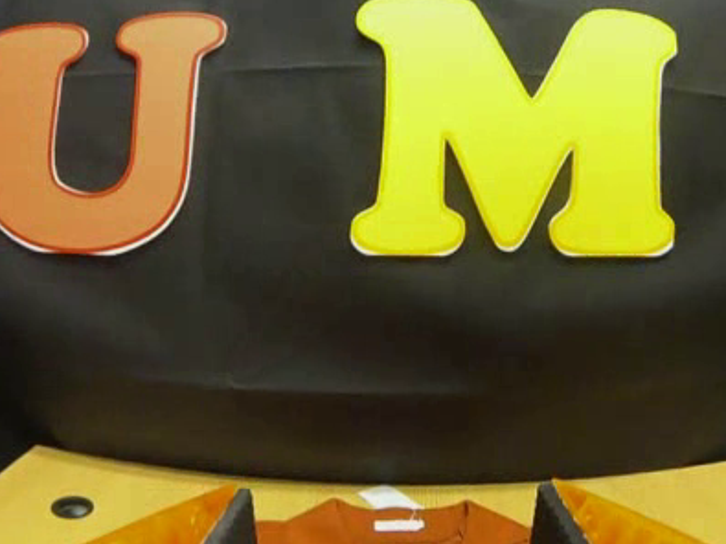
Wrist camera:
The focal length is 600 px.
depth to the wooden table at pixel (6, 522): 53.0 cm
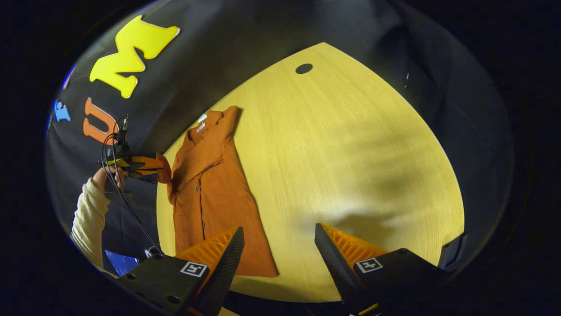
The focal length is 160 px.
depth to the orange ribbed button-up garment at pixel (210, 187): 40.6 cm
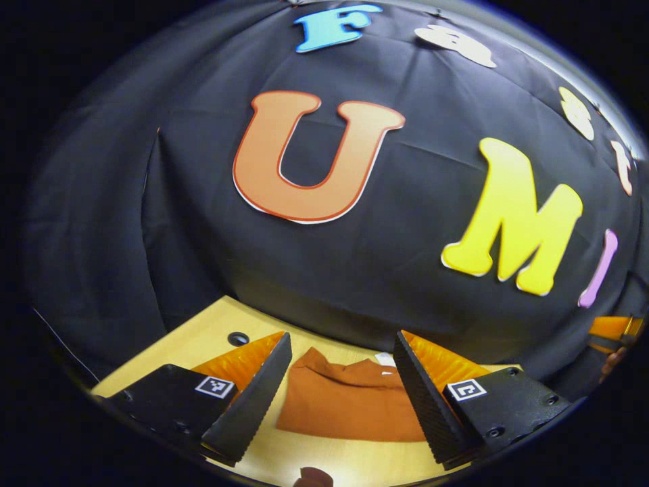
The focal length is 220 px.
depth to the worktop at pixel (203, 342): 51.9 cm
